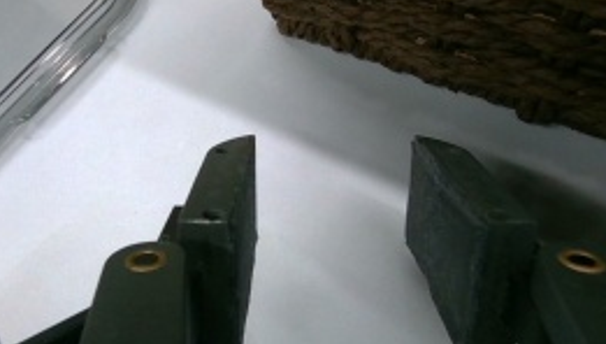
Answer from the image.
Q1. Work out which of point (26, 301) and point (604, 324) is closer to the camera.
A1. point (604, 324)

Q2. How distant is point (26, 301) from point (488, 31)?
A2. ~0.133 meters

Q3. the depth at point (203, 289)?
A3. ~0.074 meters

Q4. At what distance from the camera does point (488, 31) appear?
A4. ~0.114 meters

